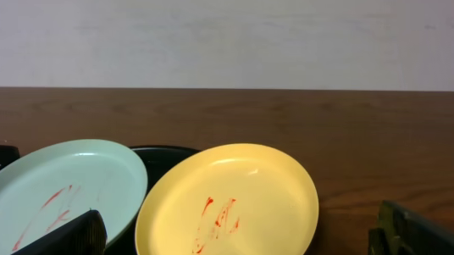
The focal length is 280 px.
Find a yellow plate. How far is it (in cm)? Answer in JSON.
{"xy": [228, 218], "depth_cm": 28.3}
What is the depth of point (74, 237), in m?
0.079
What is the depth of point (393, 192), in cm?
32.9
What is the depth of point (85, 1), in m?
0.572
